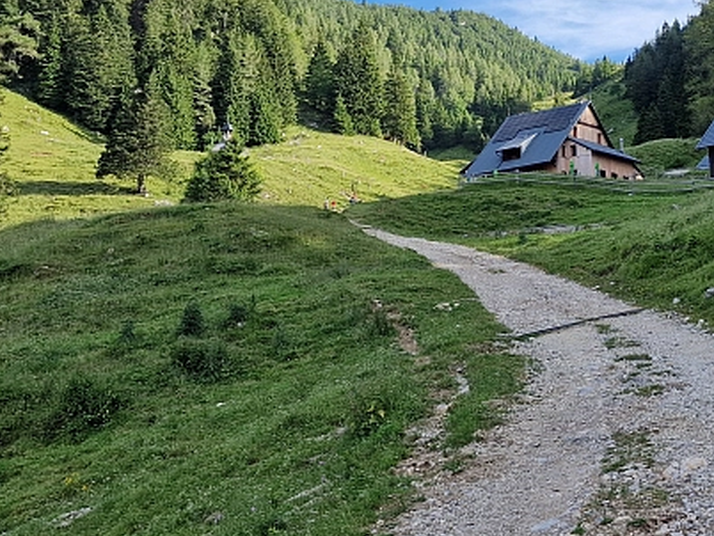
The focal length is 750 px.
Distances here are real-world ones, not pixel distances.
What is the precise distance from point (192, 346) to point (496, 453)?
14240 millimetres

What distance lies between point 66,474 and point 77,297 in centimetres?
1938

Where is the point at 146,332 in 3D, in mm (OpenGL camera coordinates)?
(-6933, -2037, -30266)

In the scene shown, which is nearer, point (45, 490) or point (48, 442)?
point (45, 490)

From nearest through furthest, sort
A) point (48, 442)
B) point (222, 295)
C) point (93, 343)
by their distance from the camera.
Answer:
point (48, 442) < point (93, 343) < point (222, 295)

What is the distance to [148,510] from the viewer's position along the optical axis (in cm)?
1633

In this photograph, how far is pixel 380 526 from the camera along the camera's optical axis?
12.5m

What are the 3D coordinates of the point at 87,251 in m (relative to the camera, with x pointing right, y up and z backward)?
(-14.36, 1.44, -48.43)

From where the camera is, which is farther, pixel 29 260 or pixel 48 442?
pixel 29 260

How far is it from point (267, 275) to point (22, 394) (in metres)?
15.2

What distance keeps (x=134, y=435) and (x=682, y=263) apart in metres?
18.9

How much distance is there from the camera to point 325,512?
1338 cm

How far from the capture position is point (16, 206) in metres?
77.5

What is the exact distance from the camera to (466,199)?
71.2m

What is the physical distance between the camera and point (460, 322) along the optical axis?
2521 cm

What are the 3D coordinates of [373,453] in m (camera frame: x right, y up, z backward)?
(0.55, -3.48, -15.42)

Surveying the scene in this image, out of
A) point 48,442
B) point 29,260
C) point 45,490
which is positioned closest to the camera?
point 45,490

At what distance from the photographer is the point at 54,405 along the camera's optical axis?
24869mm

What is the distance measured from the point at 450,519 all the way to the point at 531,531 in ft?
5.32

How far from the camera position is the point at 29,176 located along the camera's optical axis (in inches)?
3432

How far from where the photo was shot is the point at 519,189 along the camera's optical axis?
7388 centimetres

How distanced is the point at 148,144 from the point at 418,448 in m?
76.5

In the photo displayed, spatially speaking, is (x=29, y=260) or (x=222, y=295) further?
(x=29, y=260)
